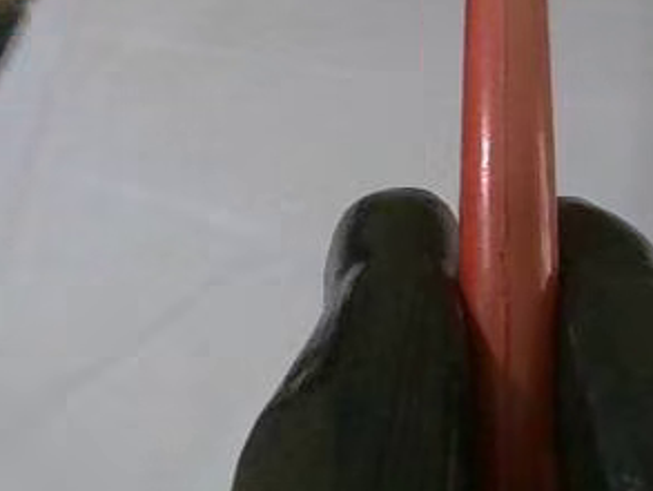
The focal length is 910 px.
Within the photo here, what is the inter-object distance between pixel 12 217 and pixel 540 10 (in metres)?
0.29

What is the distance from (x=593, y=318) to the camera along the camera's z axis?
70 mm

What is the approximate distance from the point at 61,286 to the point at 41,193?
6.6 centimetres

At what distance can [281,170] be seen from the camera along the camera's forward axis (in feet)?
1.14

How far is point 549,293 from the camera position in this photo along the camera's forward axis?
74 millimetres

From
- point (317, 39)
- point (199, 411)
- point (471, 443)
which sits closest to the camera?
point (471, 443)

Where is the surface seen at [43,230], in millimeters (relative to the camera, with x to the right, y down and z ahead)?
(-98, -6, 333)

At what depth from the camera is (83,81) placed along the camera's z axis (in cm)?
44.2

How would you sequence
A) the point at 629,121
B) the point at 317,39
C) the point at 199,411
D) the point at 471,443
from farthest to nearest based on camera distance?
the point at 317,39
the point at 629,121
the point at 199,411
the point at 471,443

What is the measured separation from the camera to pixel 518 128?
0.270 feet

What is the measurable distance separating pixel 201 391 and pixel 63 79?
0.25m

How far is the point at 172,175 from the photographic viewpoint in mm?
354

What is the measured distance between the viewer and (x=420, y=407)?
64 mm

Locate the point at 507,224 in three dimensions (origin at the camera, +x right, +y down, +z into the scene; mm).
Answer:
(16, -2, 77)

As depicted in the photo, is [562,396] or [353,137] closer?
[562,396]

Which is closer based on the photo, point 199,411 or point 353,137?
point 199,411

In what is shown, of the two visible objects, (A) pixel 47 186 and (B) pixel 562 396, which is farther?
(A) pixel 47 186

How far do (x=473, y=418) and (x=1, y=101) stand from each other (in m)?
0.41

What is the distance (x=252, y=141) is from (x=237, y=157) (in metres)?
0.01

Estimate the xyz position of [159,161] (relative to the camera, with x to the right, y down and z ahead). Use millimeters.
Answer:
(-65, -33, 364)

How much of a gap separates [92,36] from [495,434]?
0.46 metres

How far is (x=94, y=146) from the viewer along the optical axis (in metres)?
0.38

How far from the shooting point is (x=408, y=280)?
0.248ft
